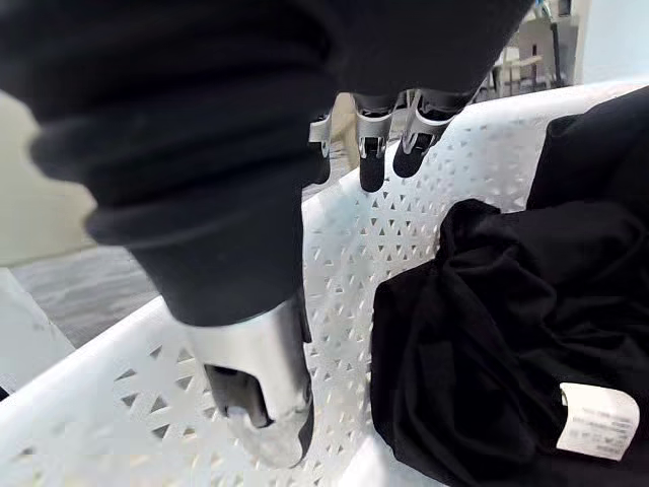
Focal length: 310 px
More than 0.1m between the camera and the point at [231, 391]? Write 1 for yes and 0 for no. 0
